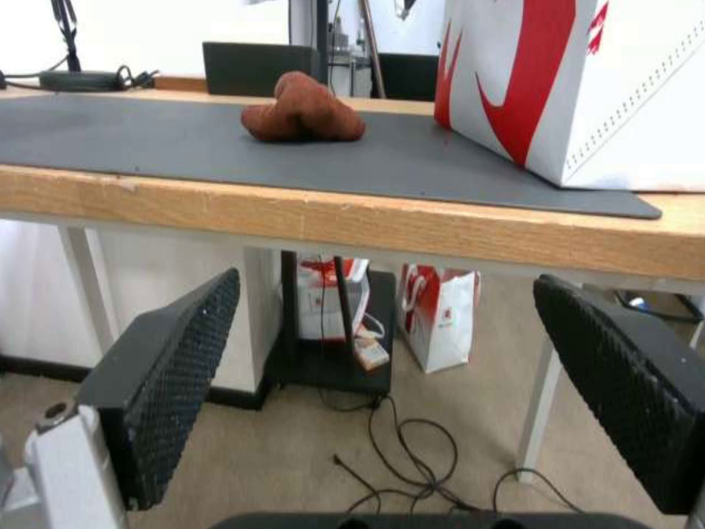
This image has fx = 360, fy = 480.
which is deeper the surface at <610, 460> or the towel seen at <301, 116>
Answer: The surface at <610, 460> is farther.
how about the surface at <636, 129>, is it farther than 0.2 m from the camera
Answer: Yes.
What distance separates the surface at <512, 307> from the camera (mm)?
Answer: 1636 mm from the camera.
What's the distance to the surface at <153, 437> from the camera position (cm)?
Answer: Roughly 7.7 cm from the viewpoint.
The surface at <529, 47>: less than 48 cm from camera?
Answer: Yes.
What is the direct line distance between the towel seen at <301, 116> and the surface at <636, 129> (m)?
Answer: Approximately 0.289 m.
